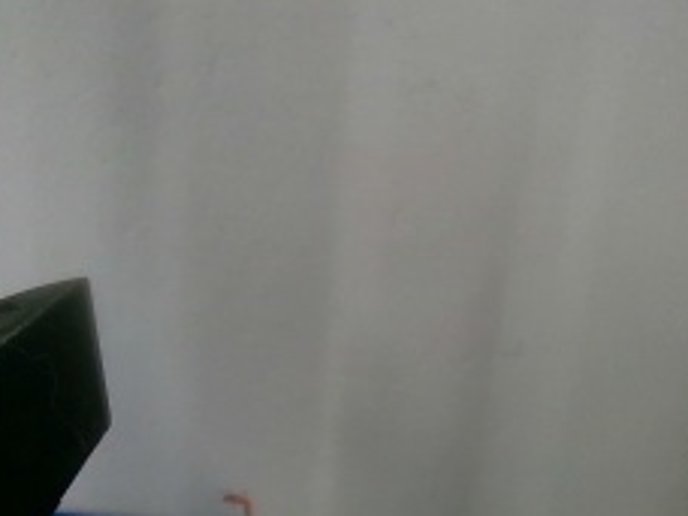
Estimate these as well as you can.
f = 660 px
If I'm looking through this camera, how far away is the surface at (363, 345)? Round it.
20 cm
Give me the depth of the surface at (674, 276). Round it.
19 cm
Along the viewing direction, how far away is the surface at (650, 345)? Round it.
19 cm
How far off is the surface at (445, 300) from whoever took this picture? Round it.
19 cm
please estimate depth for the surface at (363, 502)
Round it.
21 cm
